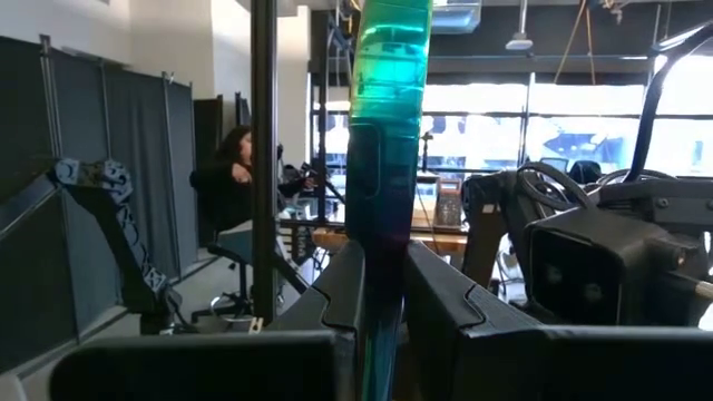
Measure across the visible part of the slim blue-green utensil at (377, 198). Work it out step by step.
Physical span ~ 1.9 cm
Edges: (347, 195), (413, 202)
Span in pixels = sqrt((413 - 347)**2 + (202 - 195)**2) = 66 px
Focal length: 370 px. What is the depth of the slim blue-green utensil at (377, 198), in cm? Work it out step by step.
Depth = focal length * physical span / span in pixels = 370 * 1.9 / 66 = 10.7 cm
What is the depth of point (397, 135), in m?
0.099
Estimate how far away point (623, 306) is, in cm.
14.4
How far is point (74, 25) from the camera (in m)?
2.740
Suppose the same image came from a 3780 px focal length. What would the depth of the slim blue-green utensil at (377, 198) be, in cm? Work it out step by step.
Depth = focal length * physical span / span in pixels = 3780 * 1.9 / 66 = 108.8 cm
